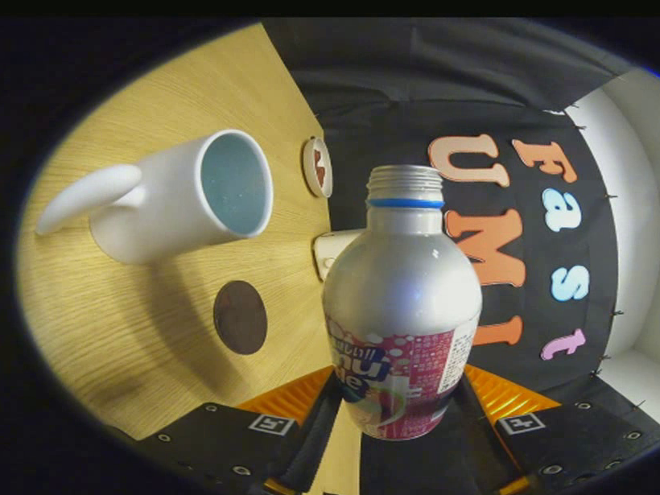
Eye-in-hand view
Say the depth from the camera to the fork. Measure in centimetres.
Not visible
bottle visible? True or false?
True
